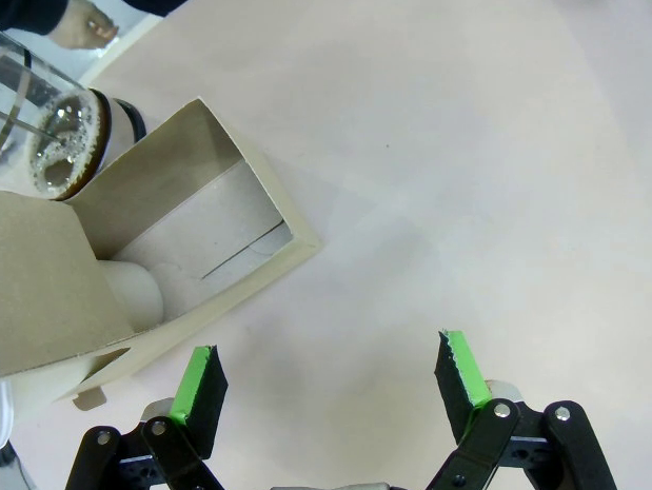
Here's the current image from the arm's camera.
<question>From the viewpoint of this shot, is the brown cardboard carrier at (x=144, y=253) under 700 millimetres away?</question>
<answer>Yes.</answer>
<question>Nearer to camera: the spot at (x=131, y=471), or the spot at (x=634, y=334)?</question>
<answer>The spot at (x=131, y=471).</answer>
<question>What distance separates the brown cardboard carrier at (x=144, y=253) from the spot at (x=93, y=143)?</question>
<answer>99 millimetres.</answer>
